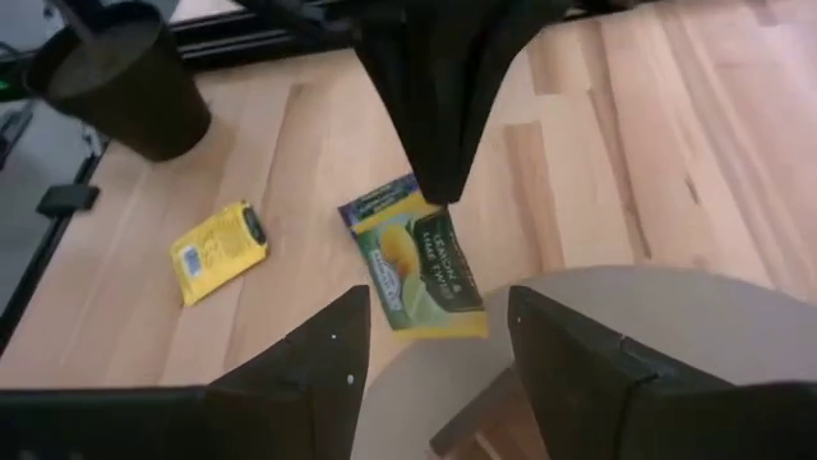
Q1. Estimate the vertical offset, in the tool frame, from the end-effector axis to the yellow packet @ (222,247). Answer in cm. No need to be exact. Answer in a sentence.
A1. Shift 7 cm down.

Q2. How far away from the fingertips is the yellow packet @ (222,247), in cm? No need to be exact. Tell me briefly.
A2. Estimated at 26 cm.

